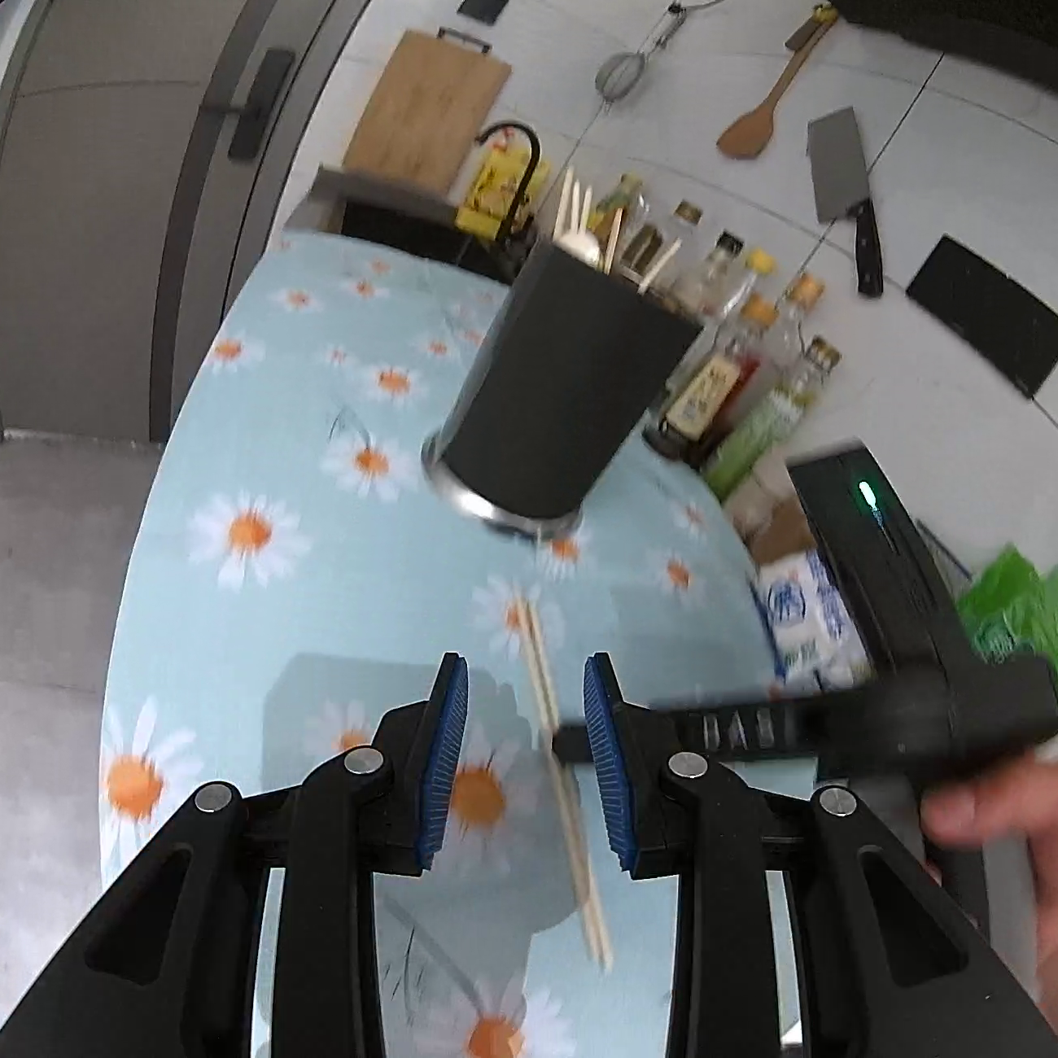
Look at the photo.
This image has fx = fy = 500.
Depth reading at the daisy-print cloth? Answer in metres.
0.22
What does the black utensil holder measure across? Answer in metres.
0.10
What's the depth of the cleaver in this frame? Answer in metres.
0.38
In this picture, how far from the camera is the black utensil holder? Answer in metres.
0.24
